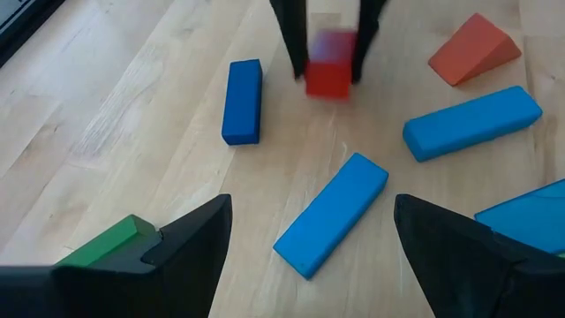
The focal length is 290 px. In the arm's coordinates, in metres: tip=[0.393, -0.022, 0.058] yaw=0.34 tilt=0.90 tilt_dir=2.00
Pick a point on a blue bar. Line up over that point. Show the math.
Blue bar: at (332, 213)
Where the gripper would land: (314, 246)
Offset right in the image ~ 0.011 m
Offset up in the image ~ 0.017 m
Image right, in the arm's axes = (cos(yaw), sin(yaw)) = (cos(0.34), sin(0.34)) = (0.943, 0.333)
Image up, in the arm's axes = (-sin(yaw), cos(yaw)) = (-0.333, 0.943)
Move = offset right * image right + offset up * image up = 0.011 * (0.943, 0.333) + 0.017 * (-0.333, 0.943) = (0.005, 0.020) m
Goal = tip + move = (0.393, -0.022) + (0.005, 0.020) = (0.398, -0.002) m
Length of the move = sqrt(0.005**2 + 0.020**2) = 0.021 m
Lined up to begin with (within 0.02 m)? 0.021 >= 0.02, so no
